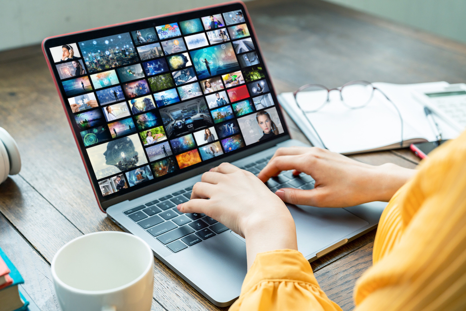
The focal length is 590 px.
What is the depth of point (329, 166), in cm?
72.8
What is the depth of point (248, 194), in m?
0.658
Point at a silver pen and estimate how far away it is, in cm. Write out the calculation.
Pixel: (433, 124)
Edges: (424, 106), (441, 141)
Apparent span = sqrt((441 - 424)^2 + (141 - 106)^2) = 39 px
Real span ≈ 6.2 cm
Distance from the camera = focal length * real span / apparent span = 590 * 6.2 / 39 = 93.8 cm
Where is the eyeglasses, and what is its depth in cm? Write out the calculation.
Pixel: (346, 97)
Edges: (294, 97), (397, 107)
Apparent span = sqrt((397 - 294)^2 + (107 - 97)^2) = 103 px
Real span ≈ 18.0 cm
Distance from the camera = focal length * real span / apparent span = 590 * 18.0 / 103 = 103.1 cm
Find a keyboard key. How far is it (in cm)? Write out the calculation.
Pixel: (175, 234)
Edges: (158, 240), (192, 228)
Apparent span = sqrt((192 - 158)^2 + (240 - 228)^2) = 36 px
Real span ≈ 4.1 cm
Distance from the camera = focal length * real span / apparent span = 590 * 4.1 / 36 = 67.2 cm
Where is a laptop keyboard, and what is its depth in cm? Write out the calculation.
Pixel: (195, 222)
Edges: (144, 229), (306, 175)
Apparent span = sqrt((306 - 144)^2 + (229 - 175)^2) = 171 px
Real span ≈ 20.3 cm
Distance from the camera = focal length * real span / apparent span = 590 * 20.3 / 171 = 70.0 cm
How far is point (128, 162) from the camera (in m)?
0.732
